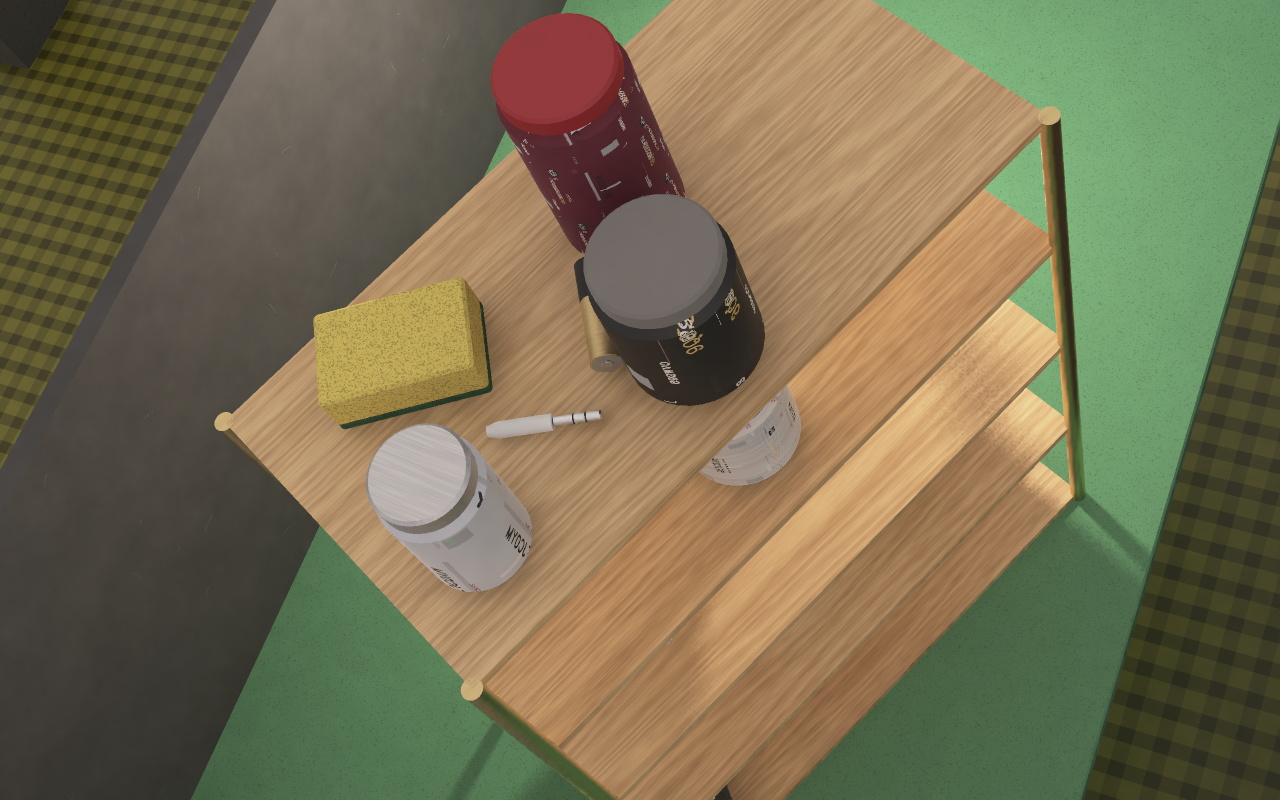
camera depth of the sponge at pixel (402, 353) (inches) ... 40.0
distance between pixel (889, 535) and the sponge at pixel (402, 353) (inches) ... 21.0
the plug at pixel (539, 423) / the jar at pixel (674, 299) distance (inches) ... 5.7
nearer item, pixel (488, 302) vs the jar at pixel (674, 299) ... jar at pixel (674, 299)
